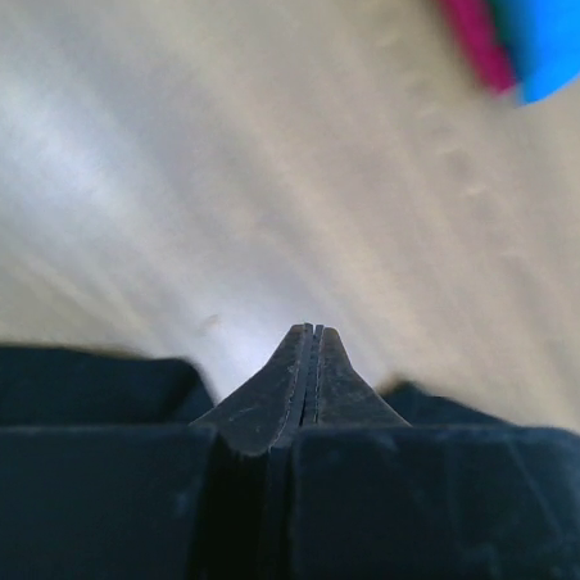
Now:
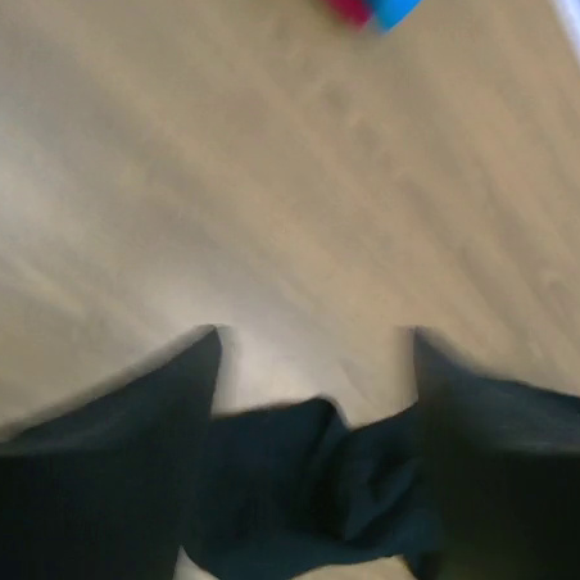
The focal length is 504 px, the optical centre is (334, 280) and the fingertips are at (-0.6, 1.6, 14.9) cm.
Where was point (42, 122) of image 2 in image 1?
[167, 151]
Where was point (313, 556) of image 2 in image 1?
out of view
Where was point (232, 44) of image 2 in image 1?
[368, 94]
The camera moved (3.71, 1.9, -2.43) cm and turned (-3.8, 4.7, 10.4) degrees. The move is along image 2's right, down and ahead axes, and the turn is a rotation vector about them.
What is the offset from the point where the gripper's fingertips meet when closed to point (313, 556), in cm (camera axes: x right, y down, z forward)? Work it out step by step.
In image 1: out of view, so can't triangulate
Estimated depth ≈ 32.6 cm
Right of the camera ≈ -1.4 cm
Down from the camera ≈ 18.0 cm
From the fingertips = (right, down, depth) − fingertips = (-1.4, 18.0, 32.6) − (-0.6, 1.6, 14.9) = (-0.8, 16.4, 17.7) cm
If I closed now, would that point be between the fingertips? no
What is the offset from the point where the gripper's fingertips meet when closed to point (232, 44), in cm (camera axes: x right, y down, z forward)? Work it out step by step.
In image 1: (368, 94)
Lens distortion: small
With the camera's turn undone = (368, 94) rotated by (3.8, -4.7, -10.4) degrees = (289, 56)
Shift in x = 289 − 232 = 57 px
Pixels from centre = 289 − 334 = -45 px
Depth = (focal length × move right − pixels from centre × move ahead) ÷ shift = (504 × 3.71 − (-45) × (-2.43)) ÷ 57 = (1869.84 − 109.35) ÷ 57 = 1760.49 ÷ 57 = 30.9 cm
Right of the camera = (x − centre x) × depth ÷ focal length = (232 − 334) × 30.9 ÷ 504 = -6.3 cm
Down from the camera = (y − centre y) × depth ÷ focal length = (44 − 280) × 30.9 ÷ 504 = -14.5 cm
From the fingertips = (right, down, depth) − fingertips = (-6.3, -14.5, 30.9) − (-0.6, 1.6, 14.9) = (-5.7, -16.1, 16.0) cm
If I closed now, would that point be between the fingertips? no
